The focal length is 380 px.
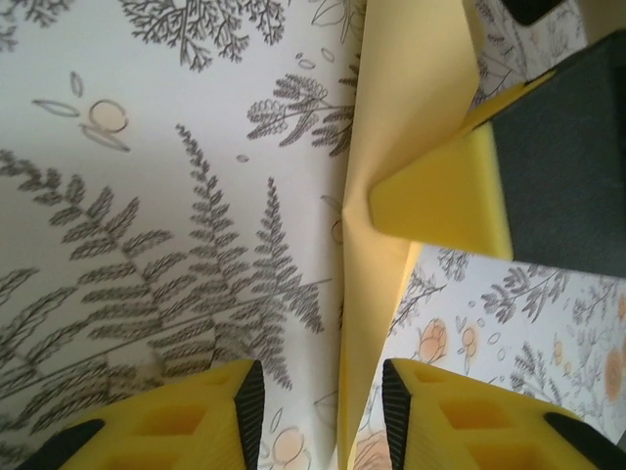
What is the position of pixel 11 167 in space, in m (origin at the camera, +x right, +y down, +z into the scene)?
(-0.060, -0.013, 0.075)

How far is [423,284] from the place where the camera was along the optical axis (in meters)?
0.152

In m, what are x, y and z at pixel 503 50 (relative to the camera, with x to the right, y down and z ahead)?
(0.098, -0.097, 0.198)

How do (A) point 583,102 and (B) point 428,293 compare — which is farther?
(B) point 428,293

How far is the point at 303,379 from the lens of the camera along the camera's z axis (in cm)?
11.5

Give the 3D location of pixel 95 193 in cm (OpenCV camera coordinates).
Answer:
(-4.9, -0.9, 8.3)

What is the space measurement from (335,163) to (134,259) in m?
0.068

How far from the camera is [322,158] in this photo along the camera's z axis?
12.2 cm

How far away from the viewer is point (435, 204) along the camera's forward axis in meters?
0.103

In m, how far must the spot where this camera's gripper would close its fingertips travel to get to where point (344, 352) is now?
0.028

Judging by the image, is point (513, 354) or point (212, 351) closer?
point (212, 351)

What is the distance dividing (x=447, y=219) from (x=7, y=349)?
0.103m

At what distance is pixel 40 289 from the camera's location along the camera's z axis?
77 millimetres

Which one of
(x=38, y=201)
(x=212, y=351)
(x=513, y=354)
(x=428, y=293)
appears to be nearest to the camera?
(x=38, y=201)

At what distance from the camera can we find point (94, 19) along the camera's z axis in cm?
8.4

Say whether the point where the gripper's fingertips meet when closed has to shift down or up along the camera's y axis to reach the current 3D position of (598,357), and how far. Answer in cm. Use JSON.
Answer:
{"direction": "down", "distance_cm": 5.3}

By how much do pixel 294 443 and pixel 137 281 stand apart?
67 millimetres

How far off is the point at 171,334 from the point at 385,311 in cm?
6.3

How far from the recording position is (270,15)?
0.368ft

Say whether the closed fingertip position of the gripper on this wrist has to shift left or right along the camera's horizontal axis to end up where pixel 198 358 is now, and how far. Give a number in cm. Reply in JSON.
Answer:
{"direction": "left", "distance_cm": 3.2}

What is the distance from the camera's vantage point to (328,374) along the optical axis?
12.1 cm

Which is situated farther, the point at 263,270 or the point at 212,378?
the point at 263,270

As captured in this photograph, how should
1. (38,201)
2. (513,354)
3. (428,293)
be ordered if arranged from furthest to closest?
1. (513,354)
2. (428,293)
3. (38,201)

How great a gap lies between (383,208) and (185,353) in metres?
0.067

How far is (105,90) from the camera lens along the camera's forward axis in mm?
85

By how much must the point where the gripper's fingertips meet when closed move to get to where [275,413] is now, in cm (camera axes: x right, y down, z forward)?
(-1.4, 1.7, 1.5)

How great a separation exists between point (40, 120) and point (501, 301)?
19.4 centimetres
